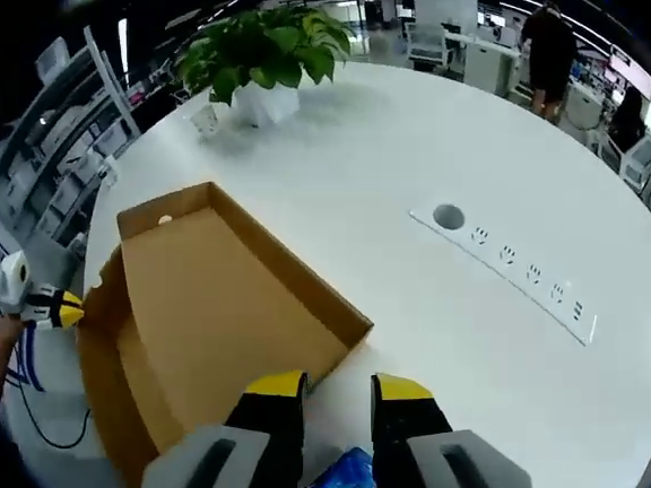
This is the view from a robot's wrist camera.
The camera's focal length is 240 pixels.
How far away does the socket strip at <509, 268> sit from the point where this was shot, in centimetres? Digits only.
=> 21.3
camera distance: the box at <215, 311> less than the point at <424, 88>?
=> yes
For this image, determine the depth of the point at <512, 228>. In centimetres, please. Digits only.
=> 23.9
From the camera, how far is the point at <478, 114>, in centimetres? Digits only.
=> 41.6
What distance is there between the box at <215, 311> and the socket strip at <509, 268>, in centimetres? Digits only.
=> 31.4
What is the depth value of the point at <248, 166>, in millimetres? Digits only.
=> 415
